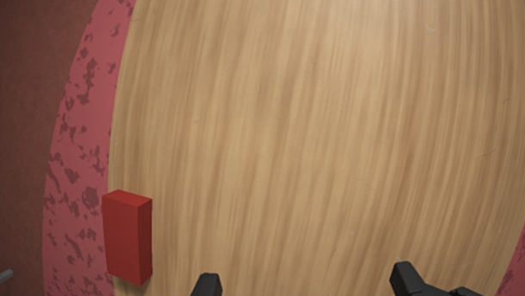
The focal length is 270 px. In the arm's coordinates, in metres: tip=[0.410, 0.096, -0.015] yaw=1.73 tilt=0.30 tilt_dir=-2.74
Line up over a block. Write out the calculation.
Block: pixel (128, 235)
Spot straight below the gripper: (306, 242)
Gap right in the picture ≈ -0.098 m
Gap up in the picture ≈ 0.007 m
Picture right, in the arm's axes = (cos(yaw), sin(yaw)) = (cos(1.73), sin(1.73)) = (-0.159, 0.987)
Picture up, in the arm's axes = (-sin(yaw), cos(yaw)) = (-0.987, -0.159)
Move = gap right × picture right + gap up × picture up = -0.098 × (-0.159, 0.987) + 0.007 × (-0.987, -0.159) = (0.009, -0.098) m
Target = tip + move = (0.410, 0.096) + (0.009, -0.098) = (0.419, -0.002) m
Length of the move = √(0.009² + (-0.098)²) = 0.098 m
Lined up to begin with (within 0.02 m)? 0.098 ≥ 0.02, so no
